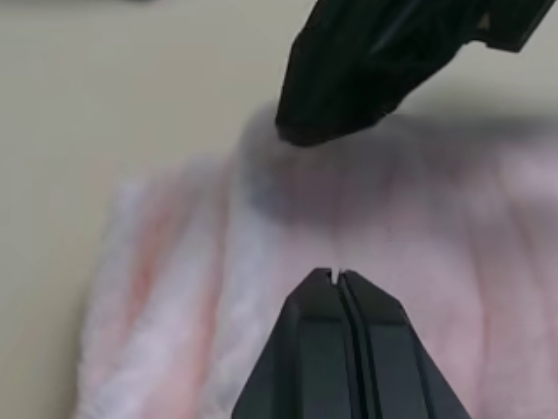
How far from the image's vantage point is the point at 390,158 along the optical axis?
211mm

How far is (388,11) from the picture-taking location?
18.8cm

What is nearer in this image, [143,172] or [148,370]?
[148,370]

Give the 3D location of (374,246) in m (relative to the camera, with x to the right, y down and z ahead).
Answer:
(0.027, 0.011, 0.195)

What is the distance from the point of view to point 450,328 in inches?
6.44

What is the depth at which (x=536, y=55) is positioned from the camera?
0.306 meters

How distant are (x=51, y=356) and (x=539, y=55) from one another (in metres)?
0.239

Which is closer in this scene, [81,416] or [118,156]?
[81,416]

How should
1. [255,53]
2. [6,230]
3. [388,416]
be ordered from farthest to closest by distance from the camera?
1. [255,53]
2. [6,230]
3. [388,416]

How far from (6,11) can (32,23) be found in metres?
0.020

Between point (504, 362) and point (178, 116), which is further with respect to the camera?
point (178, 116)

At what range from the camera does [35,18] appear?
1.076 feet

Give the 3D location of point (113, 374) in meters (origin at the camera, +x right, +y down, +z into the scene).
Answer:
(-0.043, 0.043, 0.177)

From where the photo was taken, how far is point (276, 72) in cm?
29.4

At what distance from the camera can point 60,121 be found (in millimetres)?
264

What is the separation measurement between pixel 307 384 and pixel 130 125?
176mm

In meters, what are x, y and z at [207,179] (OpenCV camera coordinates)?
(-0.023, -0.009, 0.224)

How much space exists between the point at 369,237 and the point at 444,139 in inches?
1.76

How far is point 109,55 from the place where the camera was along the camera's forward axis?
30.3 centimetres

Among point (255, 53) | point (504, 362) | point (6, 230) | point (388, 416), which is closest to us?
point (388, 416)

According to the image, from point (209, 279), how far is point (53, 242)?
2.10 inches

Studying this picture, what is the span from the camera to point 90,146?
25.3 cm
